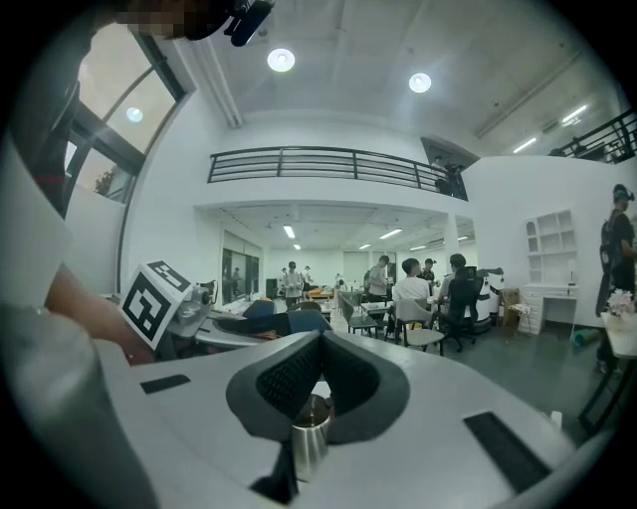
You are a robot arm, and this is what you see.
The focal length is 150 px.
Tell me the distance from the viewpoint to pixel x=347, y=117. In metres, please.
Roughly 3.394 m.
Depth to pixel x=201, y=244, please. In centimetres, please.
Roughly 293.7 cm.
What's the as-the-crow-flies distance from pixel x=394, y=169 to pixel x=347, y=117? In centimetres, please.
Roughly 212.6 cm.
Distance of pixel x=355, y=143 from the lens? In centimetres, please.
Roughly 335.9 cm.
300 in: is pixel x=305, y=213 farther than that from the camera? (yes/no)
No.
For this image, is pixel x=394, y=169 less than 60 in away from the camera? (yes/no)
No.
